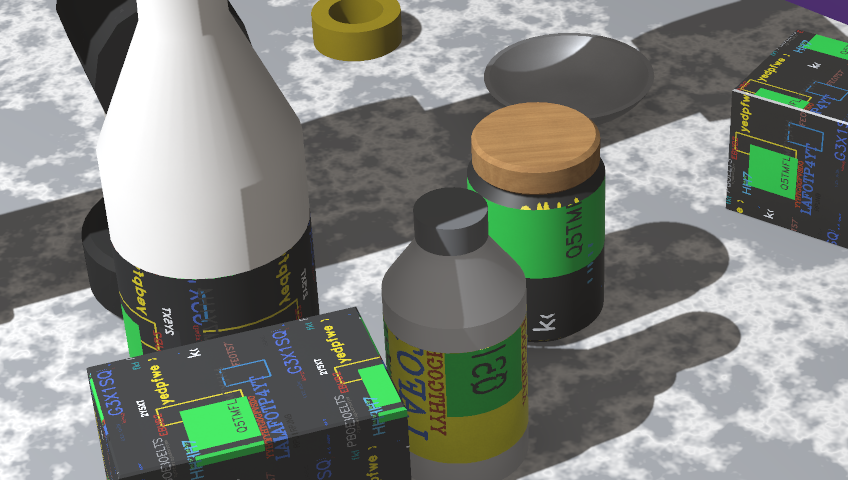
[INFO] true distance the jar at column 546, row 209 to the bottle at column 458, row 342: 10cm
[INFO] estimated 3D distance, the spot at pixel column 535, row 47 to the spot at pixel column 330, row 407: 51cm
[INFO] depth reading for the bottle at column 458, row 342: 80cm
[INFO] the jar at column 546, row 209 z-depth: 87cm
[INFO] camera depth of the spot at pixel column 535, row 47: 111cm
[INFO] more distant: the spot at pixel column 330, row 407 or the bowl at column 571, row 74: The bowl at column 571, row 74
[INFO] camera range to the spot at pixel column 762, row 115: 96cm
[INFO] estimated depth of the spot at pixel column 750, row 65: 112cm
